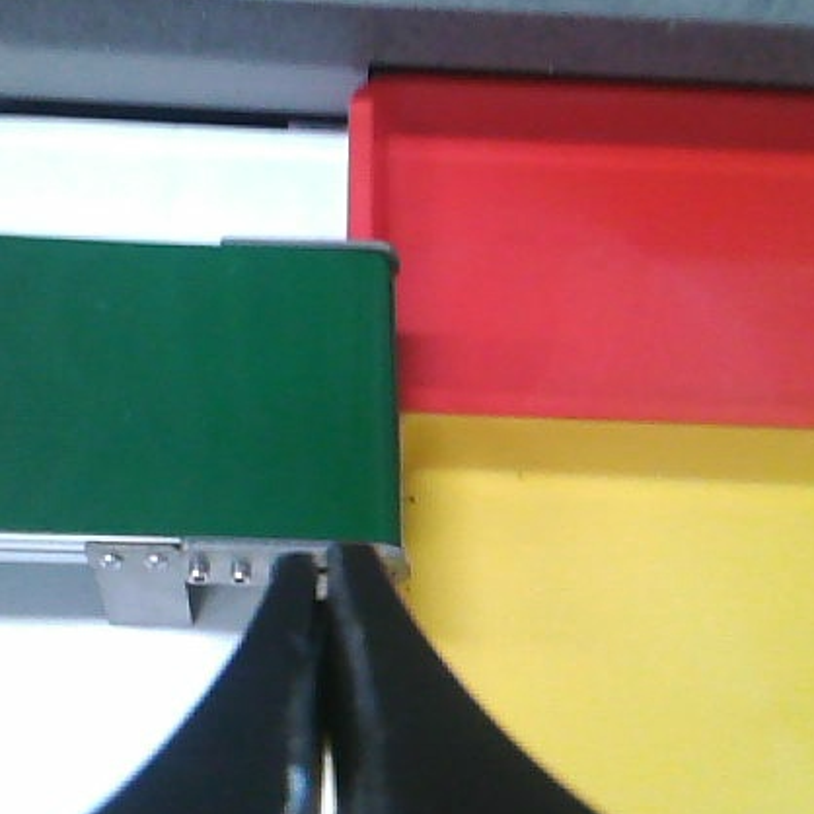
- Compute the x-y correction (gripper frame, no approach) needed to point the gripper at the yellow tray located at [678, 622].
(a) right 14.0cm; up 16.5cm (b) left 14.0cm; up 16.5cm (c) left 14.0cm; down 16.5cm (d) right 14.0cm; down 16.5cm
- (d)
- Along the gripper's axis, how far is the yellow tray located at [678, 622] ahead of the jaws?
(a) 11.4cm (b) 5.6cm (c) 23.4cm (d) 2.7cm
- (c)
